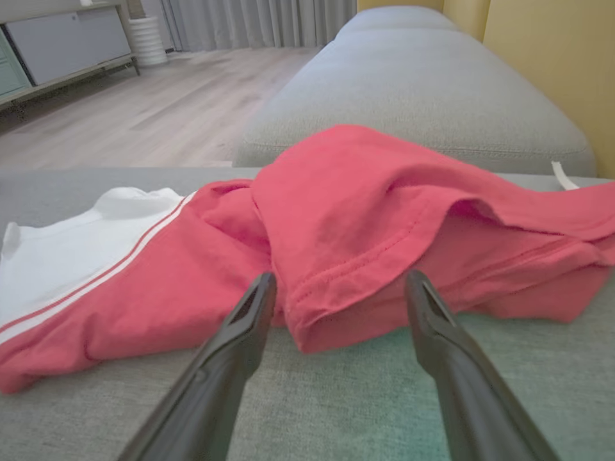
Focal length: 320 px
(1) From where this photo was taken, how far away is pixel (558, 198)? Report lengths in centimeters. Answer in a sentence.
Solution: In this image, the depth of pixel (558, 198) is roughly 21.1 cm.
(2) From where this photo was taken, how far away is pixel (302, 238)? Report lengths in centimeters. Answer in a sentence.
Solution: In this image, the depth of pixel (302, 238) is roughly 13.3 cm.
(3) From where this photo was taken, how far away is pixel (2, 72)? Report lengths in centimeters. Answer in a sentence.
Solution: In this image, the depth of pixel (2, 72) is roughly 174.9 cm.
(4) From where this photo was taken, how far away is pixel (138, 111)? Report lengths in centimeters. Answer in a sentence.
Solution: In this image, the depth of pixel (138, 111) is roughly 187.7 cm.
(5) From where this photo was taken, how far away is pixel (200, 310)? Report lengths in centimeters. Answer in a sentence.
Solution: In this image, the depth of pixel (200, 310) is roughly 14.0 cm.
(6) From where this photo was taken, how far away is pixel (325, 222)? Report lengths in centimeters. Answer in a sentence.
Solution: In this image, the depth of pixel (325, 222) is roughly 13.5 cm.
